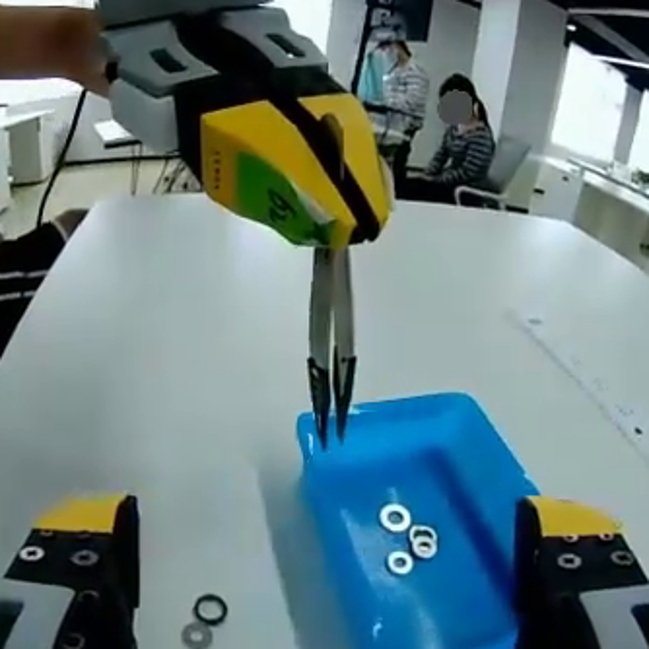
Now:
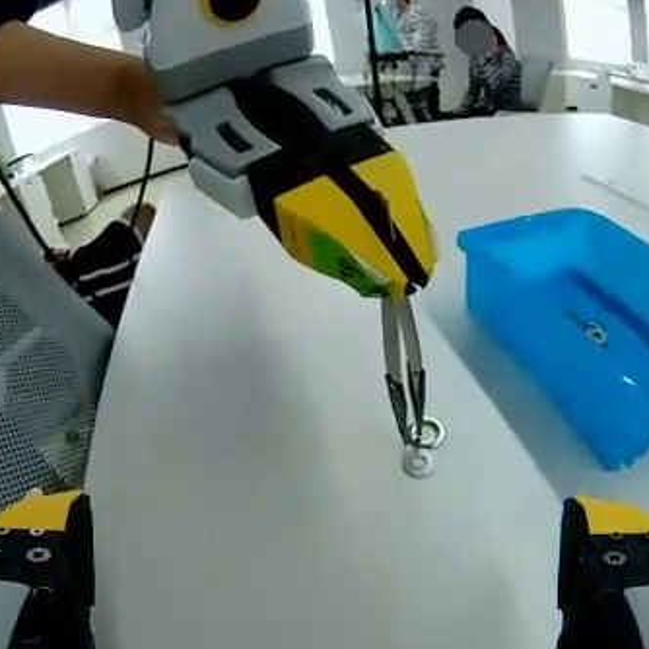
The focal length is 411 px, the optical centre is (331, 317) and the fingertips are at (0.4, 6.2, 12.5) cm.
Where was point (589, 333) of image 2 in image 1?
[417, 542]
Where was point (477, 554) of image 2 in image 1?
out of view
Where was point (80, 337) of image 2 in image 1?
out of view
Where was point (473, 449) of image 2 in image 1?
[253, 643]
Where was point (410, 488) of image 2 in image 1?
out of view
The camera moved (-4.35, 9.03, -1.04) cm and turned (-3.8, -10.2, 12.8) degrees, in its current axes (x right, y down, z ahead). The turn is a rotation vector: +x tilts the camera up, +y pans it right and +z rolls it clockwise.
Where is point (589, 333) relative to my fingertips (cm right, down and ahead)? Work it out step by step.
Same point in image 1: (417, 542)
Lens distortion: too large to triangulate
Depth ~ 21.7 cm
Right of the camera ~ 15.9 cm
Down from the camera ~ 1.0 cm
Offset = (right, down, depth) - fingertips = (15.9, 1.0, 21.7) - (0.4, 6.2, 12.5) = (15.5, -5.2, 9.2) cm
Between the fingers? no
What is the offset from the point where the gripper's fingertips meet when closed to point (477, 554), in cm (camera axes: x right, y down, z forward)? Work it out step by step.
Same point in image 1: out of view, so can't triangulate
Depth ~ 13.7 cm
Right of the camera ~ 5.8 cm
Down from the camera ~ 9.5 cm
Offset = (right, down, depth) - fingertips = (5.8, 9.5, 13.7) - (0.4, 6.2, 12.5) = (5.4, 3.3, 1.2) cm
Between the fingers? no
